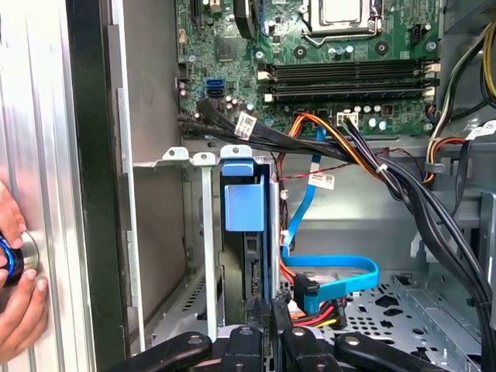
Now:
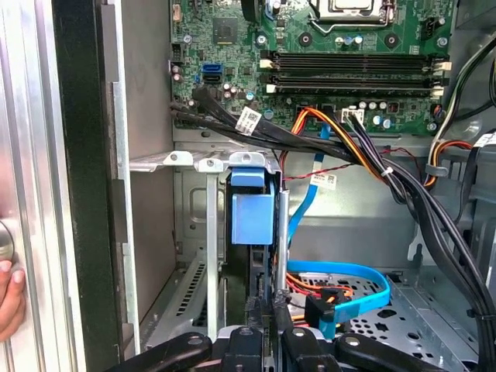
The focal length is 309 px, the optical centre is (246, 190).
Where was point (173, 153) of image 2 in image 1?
[171, 149]
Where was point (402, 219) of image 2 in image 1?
[407, 220]
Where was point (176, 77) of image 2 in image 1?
[182, 93]
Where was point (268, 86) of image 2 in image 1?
[266, 95]
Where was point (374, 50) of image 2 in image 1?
[366, 58]
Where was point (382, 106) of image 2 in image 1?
[376, 109]
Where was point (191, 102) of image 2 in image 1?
[197, 115]
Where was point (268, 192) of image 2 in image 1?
[258, 182]
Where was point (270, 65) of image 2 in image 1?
[267, 76]
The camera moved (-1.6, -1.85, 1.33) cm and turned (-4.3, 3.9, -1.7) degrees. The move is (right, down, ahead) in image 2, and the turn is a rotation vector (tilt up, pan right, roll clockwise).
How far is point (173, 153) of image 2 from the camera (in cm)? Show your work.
Match in image 1: (171, 149)
Lens distortion: small
Without the rotation = (171, 149) rotated by (4.3, -3.9, 1.7) degrees = (149, 121)
Disparity in y = 121 - 153 = -32 px
Pixels from centre = 121 - 190 = -69 px
Depth = (focal length * move down - pixels from centre * move ahead) / disparity = (309 * (-1.85) - (-69) * 1.33) / (-32) = (-571.65 - (-91.77)) / (-32) = -479.88 / (-32) = 15.0 cm
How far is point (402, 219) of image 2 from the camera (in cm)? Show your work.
Match in image 1: (407, 220)
Lens distortion: small
Without the rotation = (407, 220) rotated by (4.3, -3.9, 1.7) degrees = (380, 200)
Disparity in x = 380 - 402 = -22 px
Pixels from centre = 380 - 246 = 134 px
Depth = (focal length * move right - pixels from centre * move ahead) / disparity = (309 * (-1.6) - 134 * 1.33) / (-22) = (-494.4 - 178.22) / (-22) = -672.62 / (-22) = 30.6 cm
